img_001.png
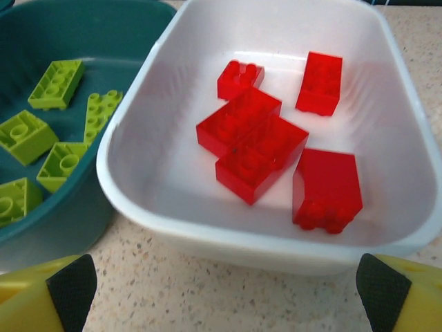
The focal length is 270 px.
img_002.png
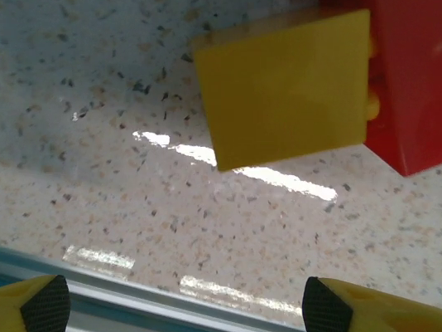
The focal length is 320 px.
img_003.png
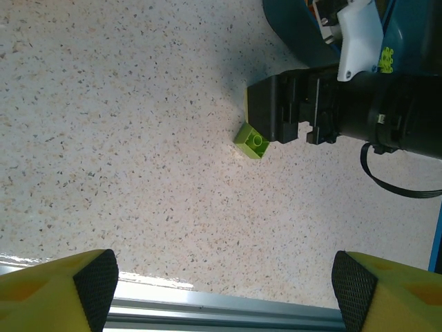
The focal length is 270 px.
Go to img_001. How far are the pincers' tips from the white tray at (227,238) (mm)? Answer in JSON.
{"answer_mm": 13}
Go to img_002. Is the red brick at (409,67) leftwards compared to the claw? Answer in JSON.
{"answer": false}
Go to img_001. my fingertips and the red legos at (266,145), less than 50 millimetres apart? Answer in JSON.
{"answer": false}
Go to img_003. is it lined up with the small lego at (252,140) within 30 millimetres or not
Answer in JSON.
{"answer": false}
